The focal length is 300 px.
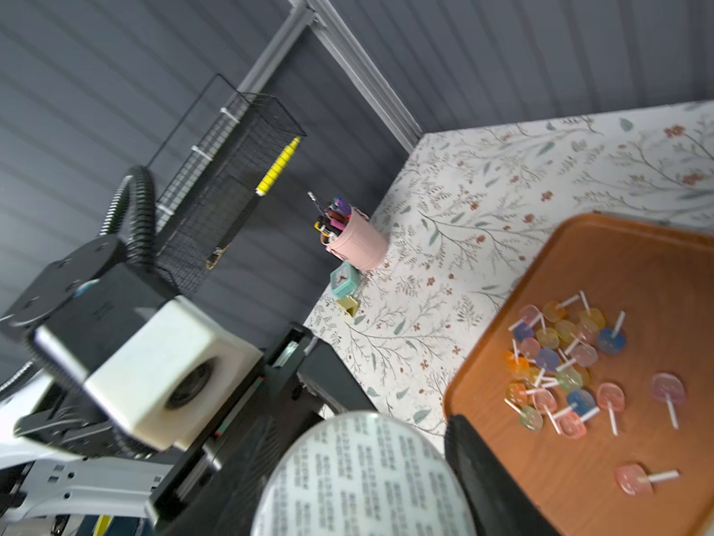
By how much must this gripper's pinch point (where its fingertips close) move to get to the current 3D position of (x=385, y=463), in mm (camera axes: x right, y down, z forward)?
(4, -4, -21)

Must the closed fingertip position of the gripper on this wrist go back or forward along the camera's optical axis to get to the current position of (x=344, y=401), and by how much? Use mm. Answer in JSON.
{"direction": "forward", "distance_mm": 41}

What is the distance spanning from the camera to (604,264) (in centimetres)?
33.2

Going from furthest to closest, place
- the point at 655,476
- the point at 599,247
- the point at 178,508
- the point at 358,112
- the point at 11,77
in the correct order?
the point at 358,112
the point at 11,77
the point at 599,247
the point at 655,476
the point at 178,508

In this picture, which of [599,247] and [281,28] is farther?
[281,28]

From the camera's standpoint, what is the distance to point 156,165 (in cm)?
57.2

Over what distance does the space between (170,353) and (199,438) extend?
0.078 metres

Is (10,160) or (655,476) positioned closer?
(655,476)

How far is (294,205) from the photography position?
28.40 inches

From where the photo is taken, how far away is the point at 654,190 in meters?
0.332

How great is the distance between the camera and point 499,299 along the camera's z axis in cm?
41.0

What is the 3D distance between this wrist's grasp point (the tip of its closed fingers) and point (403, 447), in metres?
0.021

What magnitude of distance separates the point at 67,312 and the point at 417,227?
570mm

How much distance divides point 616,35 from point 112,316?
544 mm

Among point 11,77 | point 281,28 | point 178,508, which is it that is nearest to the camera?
point 178,508

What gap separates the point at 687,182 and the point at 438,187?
36.7 centimetres

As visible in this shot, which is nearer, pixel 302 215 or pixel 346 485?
pixel 346 485

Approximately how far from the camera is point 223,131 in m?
0.595

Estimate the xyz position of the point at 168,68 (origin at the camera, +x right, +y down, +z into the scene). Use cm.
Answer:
(-33.7, -33.4, 54.3)

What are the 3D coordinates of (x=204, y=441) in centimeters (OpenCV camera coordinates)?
(-7.0, 7.4, 14.1)

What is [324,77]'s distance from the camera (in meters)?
0.677

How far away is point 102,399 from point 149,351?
0.014m

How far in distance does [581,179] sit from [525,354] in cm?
24.3

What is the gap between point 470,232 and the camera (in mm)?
503

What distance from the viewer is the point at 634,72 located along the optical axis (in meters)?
0.371

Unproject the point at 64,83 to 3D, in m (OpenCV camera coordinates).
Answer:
(-0.469, -0.277, 0.490)

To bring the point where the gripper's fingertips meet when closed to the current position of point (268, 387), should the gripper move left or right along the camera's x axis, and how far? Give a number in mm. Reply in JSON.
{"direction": "left", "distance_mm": 47}
